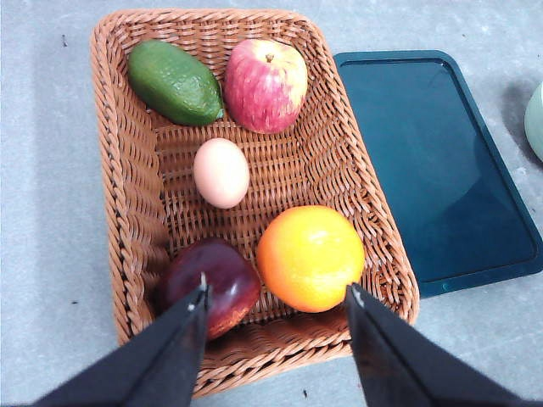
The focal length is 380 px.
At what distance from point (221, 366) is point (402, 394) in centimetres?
16.4

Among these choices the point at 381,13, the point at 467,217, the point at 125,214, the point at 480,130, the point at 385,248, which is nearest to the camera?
the point at 125,214

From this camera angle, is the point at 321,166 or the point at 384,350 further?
the point at 321,166

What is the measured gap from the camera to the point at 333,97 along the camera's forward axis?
1.086 feet

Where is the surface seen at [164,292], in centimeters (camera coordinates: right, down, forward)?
(-7.4, 5.6, 24.1)

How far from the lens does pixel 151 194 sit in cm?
29.9

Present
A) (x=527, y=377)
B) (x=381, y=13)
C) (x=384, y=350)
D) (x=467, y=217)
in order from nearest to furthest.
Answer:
(x=384, y=350), (x=527, y=377), (x=467, y=217), (x=381, y=13)

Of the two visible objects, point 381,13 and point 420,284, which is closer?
point 420,284

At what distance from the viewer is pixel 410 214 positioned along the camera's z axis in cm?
36.7

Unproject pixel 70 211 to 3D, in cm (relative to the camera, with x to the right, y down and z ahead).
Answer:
(-16.9, 0.7, 30.9)

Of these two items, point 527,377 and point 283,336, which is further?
point 527,377

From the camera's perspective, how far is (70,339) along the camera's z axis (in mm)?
273

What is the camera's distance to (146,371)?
0.078m

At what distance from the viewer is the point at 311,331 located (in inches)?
10.20

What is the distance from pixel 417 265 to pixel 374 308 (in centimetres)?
26.1

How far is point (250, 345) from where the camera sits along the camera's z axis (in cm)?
25.2

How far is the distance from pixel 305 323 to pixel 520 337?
0.207m

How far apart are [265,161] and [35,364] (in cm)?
23.0

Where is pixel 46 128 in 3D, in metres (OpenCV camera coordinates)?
(-0.203, -0.064, 0.333)

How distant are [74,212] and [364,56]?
33.5 cm

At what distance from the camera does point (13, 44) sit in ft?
1.180

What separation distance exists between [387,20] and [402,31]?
0.024 metres

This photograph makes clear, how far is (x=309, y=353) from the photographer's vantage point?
0.787 ft
